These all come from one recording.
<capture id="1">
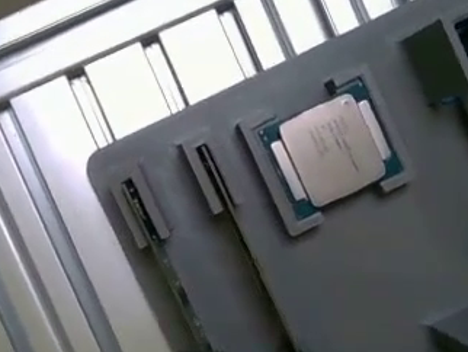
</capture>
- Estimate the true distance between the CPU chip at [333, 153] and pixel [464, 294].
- 9.8 centimetres
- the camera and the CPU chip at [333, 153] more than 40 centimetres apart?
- No
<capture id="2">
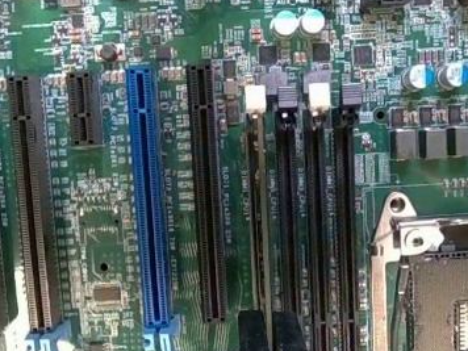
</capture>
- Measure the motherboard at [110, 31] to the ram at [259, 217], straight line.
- 8.5 centimetres
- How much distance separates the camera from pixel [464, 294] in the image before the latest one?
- 29.0 centimetres
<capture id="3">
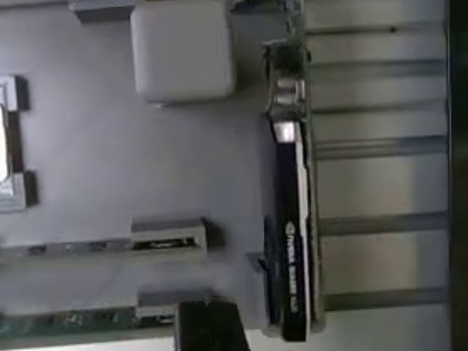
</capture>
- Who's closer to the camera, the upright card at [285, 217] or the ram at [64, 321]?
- The upright card
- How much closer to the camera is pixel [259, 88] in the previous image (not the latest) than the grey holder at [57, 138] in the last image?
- 15.0 centimetres
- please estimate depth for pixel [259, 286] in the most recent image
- 30.1 centimetres
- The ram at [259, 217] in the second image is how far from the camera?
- 18.6 centimetres
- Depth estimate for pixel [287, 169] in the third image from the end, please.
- 26.7 centimetres
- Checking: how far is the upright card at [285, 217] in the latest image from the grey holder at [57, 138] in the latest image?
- 12.6 centimetres
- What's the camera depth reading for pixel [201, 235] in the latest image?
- 31.0 centimetres
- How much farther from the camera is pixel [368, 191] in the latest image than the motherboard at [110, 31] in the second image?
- 16.8 centimetres
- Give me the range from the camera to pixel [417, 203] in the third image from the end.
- 28.9 centimetres
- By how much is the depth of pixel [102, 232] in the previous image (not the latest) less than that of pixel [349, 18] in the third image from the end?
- 10.4 centimetres
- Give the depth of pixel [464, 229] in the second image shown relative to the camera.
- 18.9 centimetres
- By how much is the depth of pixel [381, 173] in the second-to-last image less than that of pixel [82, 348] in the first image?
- 8.2 centimetres
